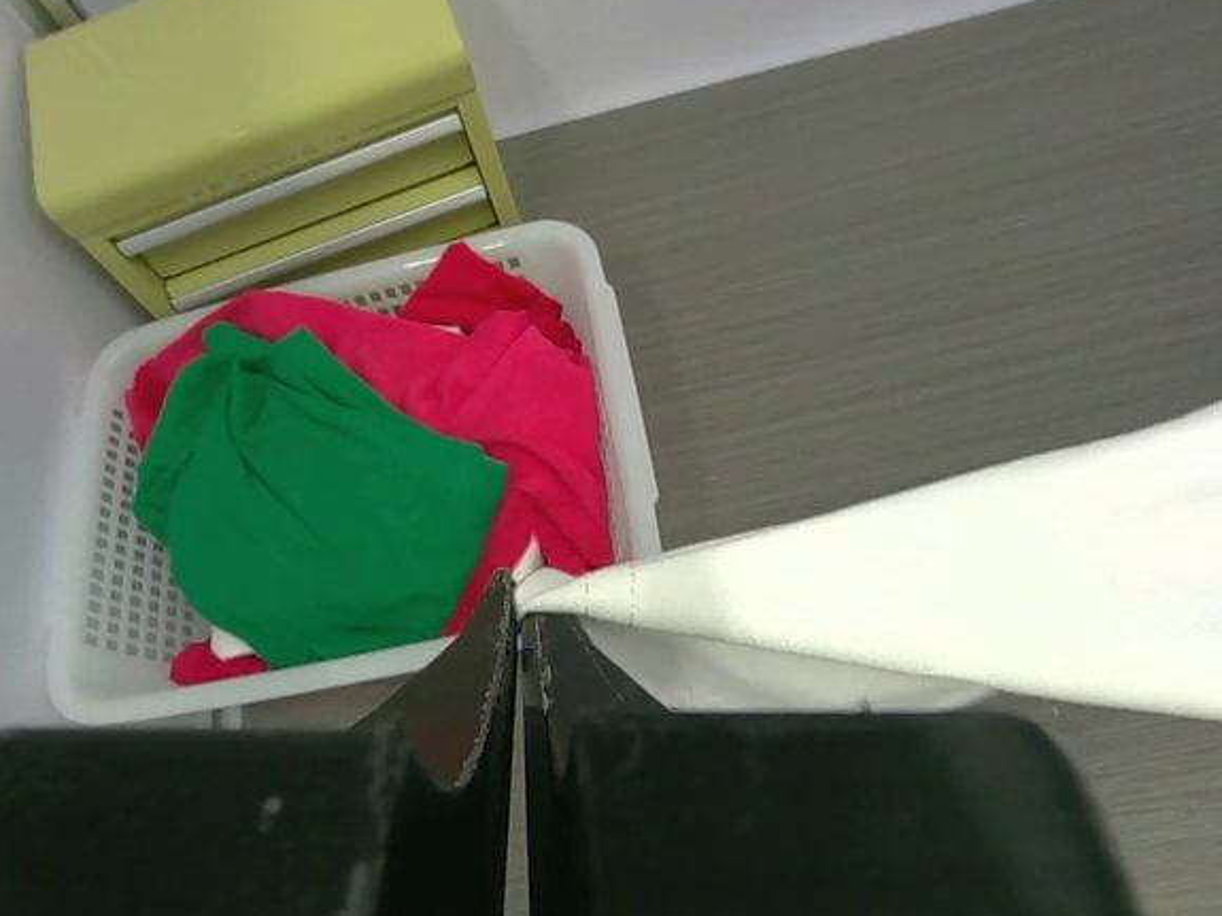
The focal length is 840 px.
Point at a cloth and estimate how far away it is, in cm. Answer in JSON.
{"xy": [321, 523], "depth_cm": 47.3}
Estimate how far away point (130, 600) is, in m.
0.51
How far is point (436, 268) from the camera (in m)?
0.52
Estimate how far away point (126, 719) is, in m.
0.44
